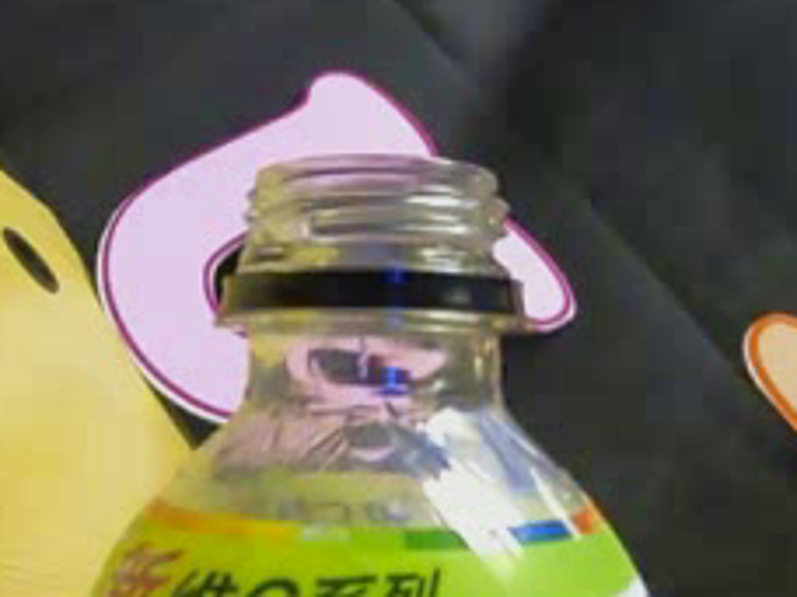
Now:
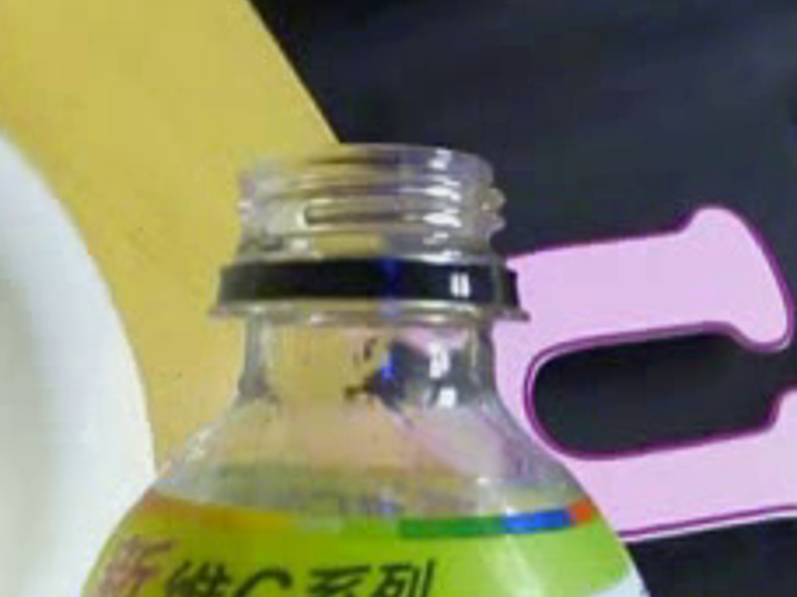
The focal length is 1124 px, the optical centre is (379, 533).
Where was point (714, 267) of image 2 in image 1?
[347, 126]
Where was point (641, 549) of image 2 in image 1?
hidden
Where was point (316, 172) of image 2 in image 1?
moved
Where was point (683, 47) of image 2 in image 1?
out of view
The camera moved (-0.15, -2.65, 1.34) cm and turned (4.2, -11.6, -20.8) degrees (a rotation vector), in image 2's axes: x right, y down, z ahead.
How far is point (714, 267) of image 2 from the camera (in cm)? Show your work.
Same point in image 1: (347, 126)
Lens distortion: too large to triangulate
Depth ≈ 75.7 cm
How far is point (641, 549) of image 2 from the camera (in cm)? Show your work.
Same point in image 1: hidden, so can't triangulate
Depth ≈ 73.2 cm
